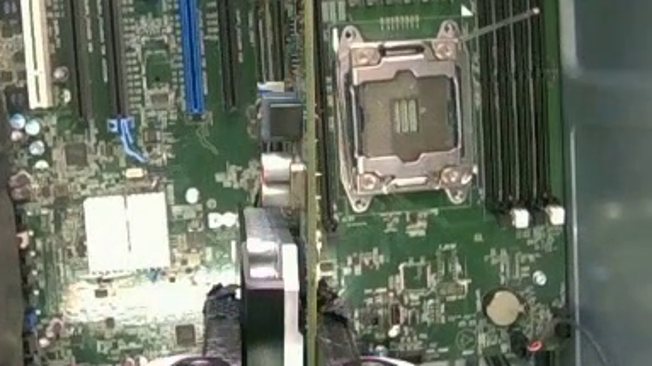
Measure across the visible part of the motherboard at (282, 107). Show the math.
Real size ~ 30.2 cm
Endpoints: (10, 131), (556, 83)
Size in the image = sqrt((556 - 10)**2 + (131 - 83)**2) = 548 px
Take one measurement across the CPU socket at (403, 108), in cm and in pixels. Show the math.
Real size ~ 8.3 cm
Endpoints: (399, 41), (409, 191)
Size in the image = sqrt((409 - 399)**2 + (191 - 41)**2) = 150 px
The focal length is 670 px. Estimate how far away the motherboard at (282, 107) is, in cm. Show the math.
Depth = focal length * real size / size in the image = 670 * 30.2 / 548 = 36.9 cm
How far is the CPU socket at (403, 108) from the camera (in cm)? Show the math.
Depth = focal length * real size / size in the image = 670 * 8.3 / 150 = 37.1 cm
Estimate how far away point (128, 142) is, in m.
0.360
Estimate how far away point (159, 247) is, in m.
0.365
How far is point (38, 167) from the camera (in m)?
0.365
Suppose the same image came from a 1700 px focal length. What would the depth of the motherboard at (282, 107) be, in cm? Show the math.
Depth = focal length * real size / size in the image = 1700 * 30.2 / 548 = 93.7 cm
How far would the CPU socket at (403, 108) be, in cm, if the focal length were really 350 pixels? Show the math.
Depth = focal length * real size / size in the image = 350 * 8.3 / 150 = 19.4 cm
